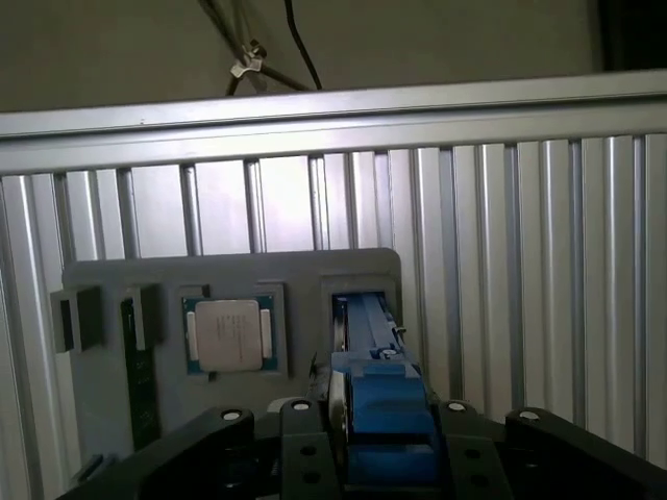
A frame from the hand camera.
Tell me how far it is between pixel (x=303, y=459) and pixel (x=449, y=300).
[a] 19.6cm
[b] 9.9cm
a
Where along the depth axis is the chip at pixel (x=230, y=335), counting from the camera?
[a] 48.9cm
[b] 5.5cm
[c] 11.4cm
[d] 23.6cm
d
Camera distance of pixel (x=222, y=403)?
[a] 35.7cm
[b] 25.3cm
b
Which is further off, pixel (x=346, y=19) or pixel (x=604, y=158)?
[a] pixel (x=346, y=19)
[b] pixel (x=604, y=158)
a
